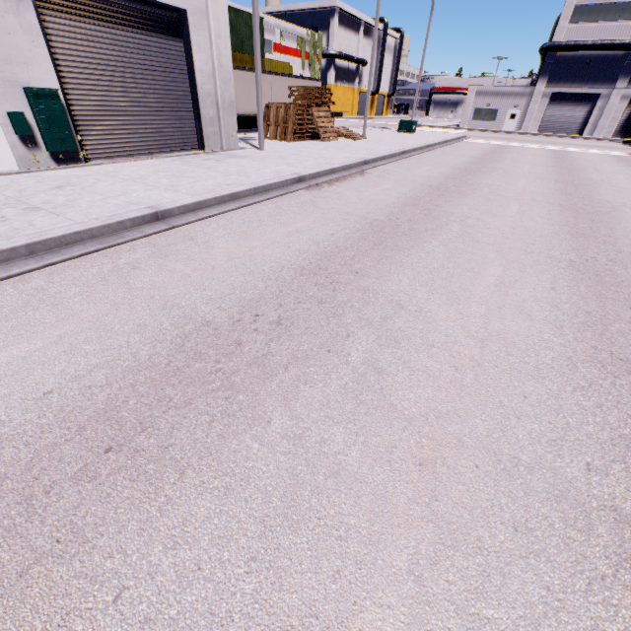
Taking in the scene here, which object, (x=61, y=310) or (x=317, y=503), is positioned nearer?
(x=317, y=503)

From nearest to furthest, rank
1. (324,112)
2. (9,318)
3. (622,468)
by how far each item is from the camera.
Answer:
(622,468), (9,318), (324,112)

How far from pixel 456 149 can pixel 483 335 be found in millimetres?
22478

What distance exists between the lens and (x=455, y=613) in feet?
5.29

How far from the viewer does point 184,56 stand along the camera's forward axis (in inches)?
479

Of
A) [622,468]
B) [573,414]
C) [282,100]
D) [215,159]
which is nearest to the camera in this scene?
[622,468]

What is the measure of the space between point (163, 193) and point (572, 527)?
331 inches

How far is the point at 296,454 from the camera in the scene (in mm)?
2305

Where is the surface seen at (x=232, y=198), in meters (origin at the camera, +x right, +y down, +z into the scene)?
(-2.02, -2.84, 7.66)

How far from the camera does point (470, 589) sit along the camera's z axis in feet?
5.57

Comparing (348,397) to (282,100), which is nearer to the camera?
(348,397)

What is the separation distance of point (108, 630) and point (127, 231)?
570 cm

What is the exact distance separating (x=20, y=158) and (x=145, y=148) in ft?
13.4

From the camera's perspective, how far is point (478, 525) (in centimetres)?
196

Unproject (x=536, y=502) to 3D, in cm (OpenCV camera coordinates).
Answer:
(147, 124, 209)

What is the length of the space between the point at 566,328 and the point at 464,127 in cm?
5241

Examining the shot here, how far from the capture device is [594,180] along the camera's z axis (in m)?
13.0

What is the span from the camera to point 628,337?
12.2 feet

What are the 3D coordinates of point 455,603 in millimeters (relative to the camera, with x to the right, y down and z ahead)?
(732, 1502, 1644)

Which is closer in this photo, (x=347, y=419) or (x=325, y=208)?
(x=347, y=419)

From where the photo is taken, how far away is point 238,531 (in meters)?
1.87

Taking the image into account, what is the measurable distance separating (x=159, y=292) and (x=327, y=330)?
7.52 feet

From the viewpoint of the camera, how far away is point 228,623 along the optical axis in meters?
1.54
